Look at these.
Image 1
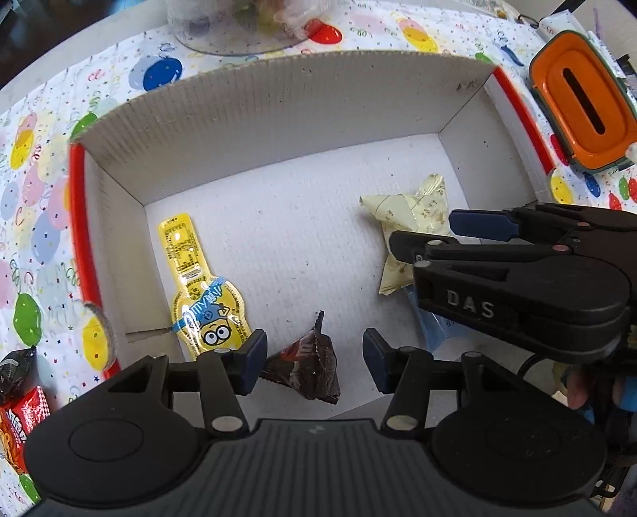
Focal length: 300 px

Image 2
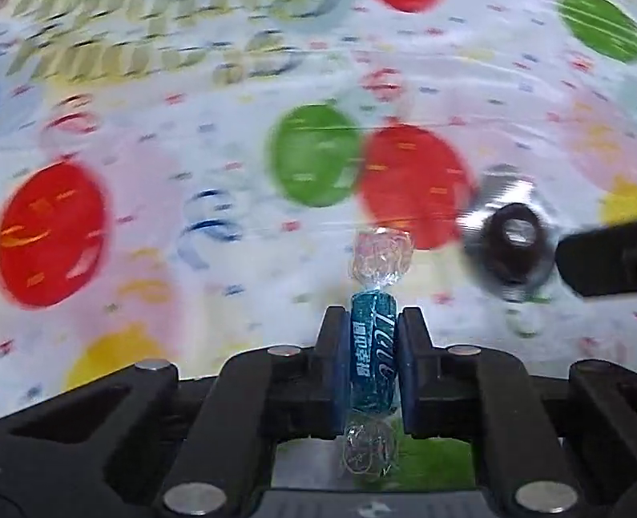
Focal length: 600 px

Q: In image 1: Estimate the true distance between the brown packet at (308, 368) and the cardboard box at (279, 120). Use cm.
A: Roughly 15.3 centimetres
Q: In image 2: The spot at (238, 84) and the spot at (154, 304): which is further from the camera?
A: The spot at (238, 84)
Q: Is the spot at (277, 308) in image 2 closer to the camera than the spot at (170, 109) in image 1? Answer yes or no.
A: No
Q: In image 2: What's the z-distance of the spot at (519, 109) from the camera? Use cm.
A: Roughly 22.5 centimetres
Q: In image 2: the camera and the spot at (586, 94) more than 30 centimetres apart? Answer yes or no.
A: No
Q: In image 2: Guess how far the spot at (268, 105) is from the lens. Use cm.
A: Roughly 21.7 centimetres
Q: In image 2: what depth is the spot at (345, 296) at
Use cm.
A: Roughly 18.9 centimetres
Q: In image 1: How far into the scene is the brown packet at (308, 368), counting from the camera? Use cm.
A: Roughly 16.5 centimetres
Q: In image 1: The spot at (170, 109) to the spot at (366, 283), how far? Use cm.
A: Roughly 17.8 centimetres
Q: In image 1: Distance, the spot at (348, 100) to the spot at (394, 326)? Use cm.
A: Roughly 16.8 centimetres
